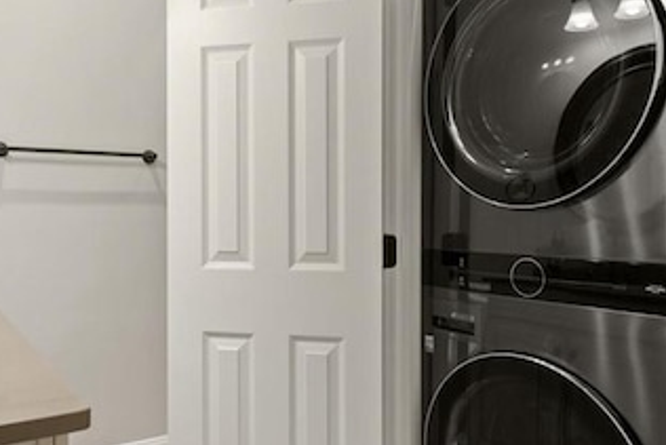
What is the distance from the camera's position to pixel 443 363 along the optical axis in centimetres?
163

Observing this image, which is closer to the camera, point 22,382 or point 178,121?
point 22,382

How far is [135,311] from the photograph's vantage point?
8.93 feet

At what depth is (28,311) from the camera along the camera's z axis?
8.05ft

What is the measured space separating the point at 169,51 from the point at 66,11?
1.00 meters

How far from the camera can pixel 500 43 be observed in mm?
1433

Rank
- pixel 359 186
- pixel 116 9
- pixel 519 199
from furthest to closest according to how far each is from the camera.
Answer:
pixel 116 9
pixel 359 186
pixel 519 199

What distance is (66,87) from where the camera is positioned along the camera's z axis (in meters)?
2.49

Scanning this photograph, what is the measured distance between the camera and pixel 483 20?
147 cm

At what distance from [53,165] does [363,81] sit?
4.76 feet

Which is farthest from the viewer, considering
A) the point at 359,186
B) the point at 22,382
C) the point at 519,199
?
the point at 359,186

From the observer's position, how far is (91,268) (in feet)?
8.53

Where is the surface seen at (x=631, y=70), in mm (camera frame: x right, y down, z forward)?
(532, -275, 1198)

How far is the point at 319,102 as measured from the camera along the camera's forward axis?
1671mm

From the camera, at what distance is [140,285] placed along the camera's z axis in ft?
8.95

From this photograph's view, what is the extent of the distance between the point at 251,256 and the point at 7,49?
140cm

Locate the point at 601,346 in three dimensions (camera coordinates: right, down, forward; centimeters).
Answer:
(50, 23, 127)

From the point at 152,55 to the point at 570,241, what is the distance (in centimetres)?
199

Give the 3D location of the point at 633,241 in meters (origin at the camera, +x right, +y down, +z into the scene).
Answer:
(0.54, 0.03, 1.22)

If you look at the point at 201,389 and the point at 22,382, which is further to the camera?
the point at 201,389

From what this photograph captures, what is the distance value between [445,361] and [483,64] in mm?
711

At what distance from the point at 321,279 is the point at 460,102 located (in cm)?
56

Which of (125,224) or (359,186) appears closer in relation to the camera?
(359,186)
